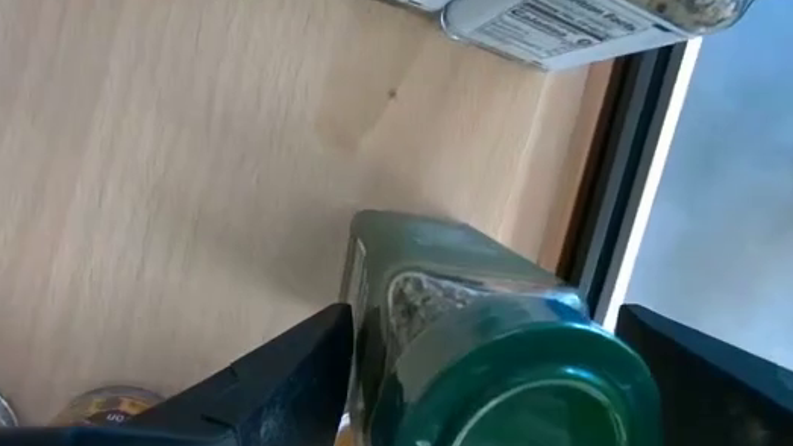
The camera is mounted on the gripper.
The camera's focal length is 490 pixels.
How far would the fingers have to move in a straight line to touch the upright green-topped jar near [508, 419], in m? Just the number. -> 0.042
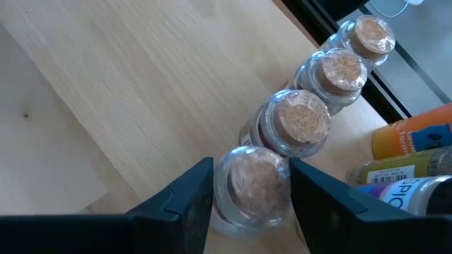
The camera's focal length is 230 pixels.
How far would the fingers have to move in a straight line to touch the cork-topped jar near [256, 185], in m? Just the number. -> 0.017
